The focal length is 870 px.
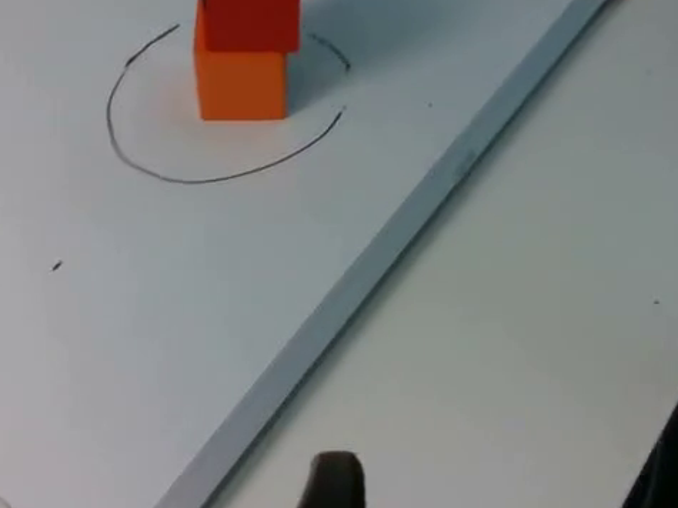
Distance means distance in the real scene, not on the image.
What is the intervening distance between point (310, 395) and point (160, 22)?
27.0 cm

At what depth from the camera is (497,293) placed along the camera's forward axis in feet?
1.489

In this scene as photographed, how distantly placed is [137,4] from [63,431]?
289 millimetres

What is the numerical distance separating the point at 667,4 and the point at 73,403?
44.6 cm

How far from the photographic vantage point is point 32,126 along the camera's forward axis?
50.1cm

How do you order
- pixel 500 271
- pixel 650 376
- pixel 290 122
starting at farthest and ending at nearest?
pixel 290 122 → pixel 500 271 → pixel 650 376

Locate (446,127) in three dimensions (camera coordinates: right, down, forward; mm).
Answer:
(62, -73, 510)

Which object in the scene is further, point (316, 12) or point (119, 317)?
point (316, 12)

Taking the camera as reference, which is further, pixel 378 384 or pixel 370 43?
pixel 370 43

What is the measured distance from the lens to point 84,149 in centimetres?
49.2

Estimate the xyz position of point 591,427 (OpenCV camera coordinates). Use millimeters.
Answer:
(118, 81, 414)

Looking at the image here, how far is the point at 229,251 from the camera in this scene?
45.7 cm

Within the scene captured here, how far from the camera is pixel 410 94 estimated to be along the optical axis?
523 millimetres

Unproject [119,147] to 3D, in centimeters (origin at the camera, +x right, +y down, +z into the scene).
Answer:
(-12.4, -6.0, 49.3)

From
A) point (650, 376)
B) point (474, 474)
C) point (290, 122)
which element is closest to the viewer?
point (474, 474)

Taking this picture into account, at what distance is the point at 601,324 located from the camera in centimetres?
44.5

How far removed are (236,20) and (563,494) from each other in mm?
280

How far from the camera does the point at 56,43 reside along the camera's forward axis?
53.9cm

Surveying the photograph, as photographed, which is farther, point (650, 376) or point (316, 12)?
point (316, 12)

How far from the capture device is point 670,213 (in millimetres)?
485

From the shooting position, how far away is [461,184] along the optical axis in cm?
49.5

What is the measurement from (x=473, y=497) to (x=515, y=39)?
11.60 inches

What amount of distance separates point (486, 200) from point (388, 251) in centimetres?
6.8
